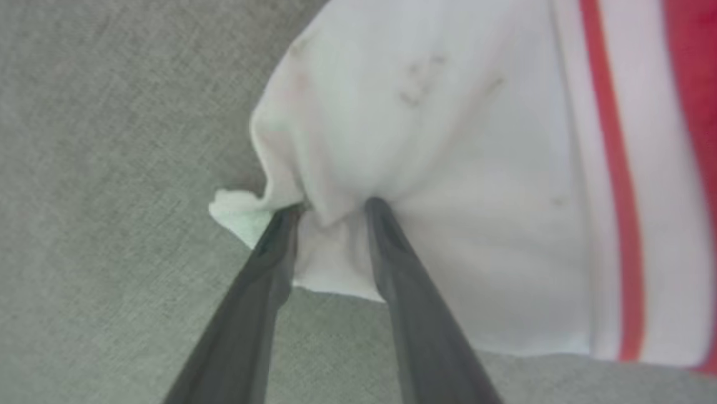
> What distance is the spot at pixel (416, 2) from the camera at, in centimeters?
6.9 centimeters.
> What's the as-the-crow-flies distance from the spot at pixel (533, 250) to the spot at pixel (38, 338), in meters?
0.199 meters.
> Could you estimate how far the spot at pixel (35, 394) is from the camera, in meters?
0.141 meters.
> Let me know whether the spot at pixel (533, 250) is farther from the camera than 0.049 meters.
Yes.
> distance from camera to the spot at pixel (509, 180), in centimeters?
8.6 centimeters.
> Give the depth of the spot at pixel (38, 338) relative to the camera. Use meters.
0.123 meters.
